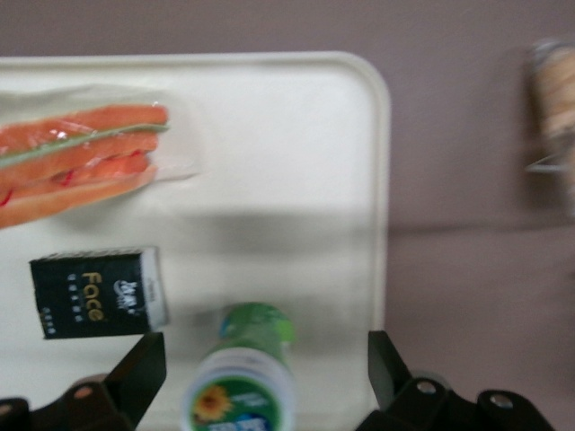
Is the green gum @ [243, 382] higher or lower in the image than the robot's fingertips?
In the image, the green gum @ [243, 382] appears lower than the robot's fingertips.
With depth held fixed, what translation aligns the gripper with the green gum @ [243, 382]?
Needs 1.2 centimeters to the left and 2.4 centimeters down to point at the green gum @ [243, 382].
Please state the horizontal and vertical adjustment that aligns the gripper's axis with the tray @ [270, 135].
Aligning the claw with the tray @ [270, 135] in gripper coordinates takes 0.4 centimeters to the left and 9.6 centimeters up.
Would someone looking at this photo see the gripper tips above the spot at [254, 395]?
Yes.
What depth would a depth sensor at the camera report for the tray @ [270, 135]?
I'd estimate 22.4 centimeters.
